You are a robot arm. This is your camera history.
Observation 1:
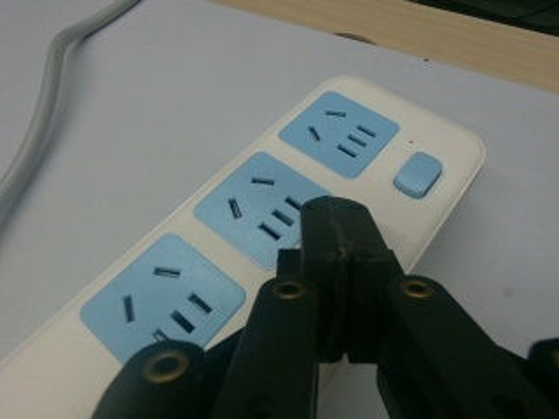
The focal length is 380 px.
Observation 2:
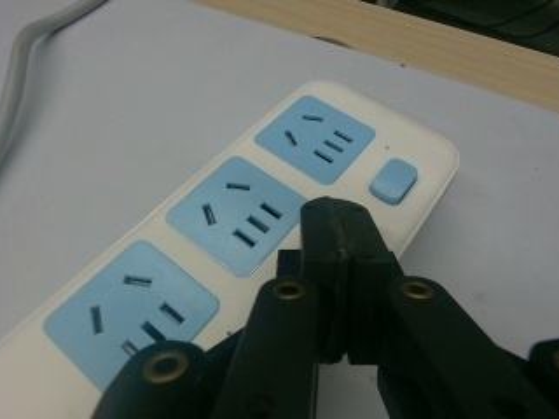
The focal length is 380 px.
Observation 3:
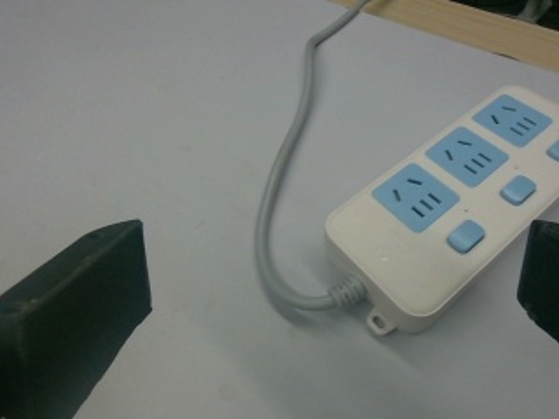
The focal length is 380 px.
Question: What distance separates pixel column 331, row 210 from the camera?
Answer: Maybe 235 mm.

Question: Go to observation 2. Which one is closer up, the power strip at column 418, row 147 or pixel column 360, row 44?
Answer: Should be the power strip at column 418, row 147.

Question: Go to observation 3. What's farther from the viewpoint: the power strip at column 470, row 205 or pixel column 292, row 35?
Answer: Probably pixel column 292, row 35.

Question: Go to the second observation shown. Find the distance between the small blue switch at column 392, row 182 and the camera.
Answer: Looks like 126 mm.

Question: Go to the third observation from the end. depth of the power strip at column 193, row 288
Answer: Depth: 108 mm.

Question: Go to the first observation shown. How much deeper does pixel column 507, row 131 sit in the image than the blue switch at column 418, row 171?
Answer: About 50 mm further away.

